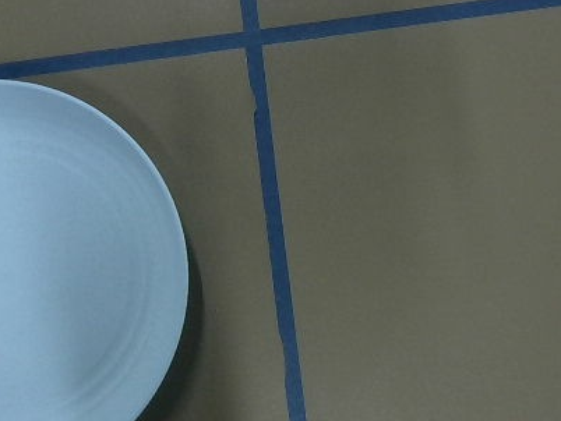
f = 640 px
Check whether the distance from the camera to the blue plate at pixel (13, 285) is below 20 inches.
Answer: Yes
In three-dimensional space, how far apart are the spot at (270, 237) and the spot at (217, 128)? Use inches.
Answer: 2.9
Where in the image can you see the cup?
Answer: Not in frame
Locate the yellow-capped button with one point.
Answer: Can't see any yellow-capped button
